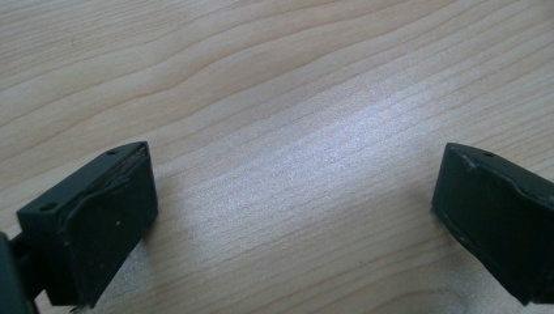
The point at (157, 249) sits 4 in from the camera.
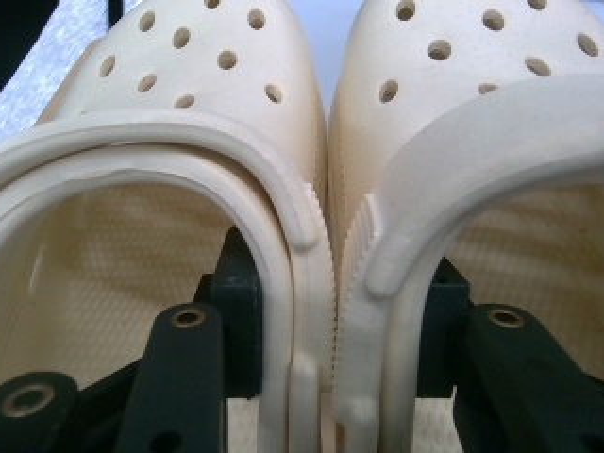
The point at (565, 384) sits 2 in from the camera.
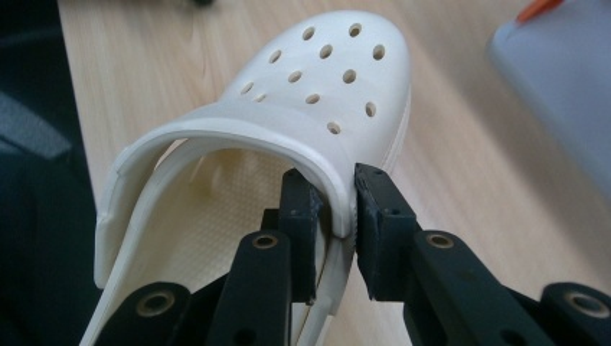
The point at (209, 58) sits 10 in from the camera.
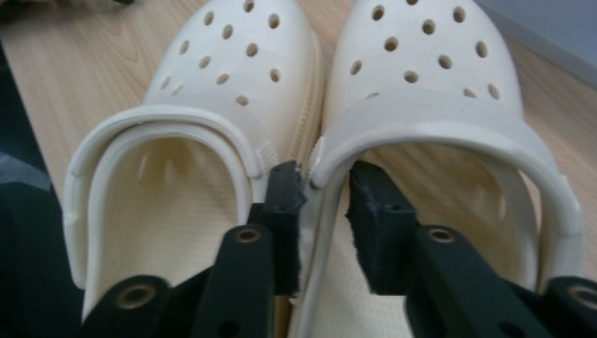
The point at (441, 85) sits 5 in from the camera.
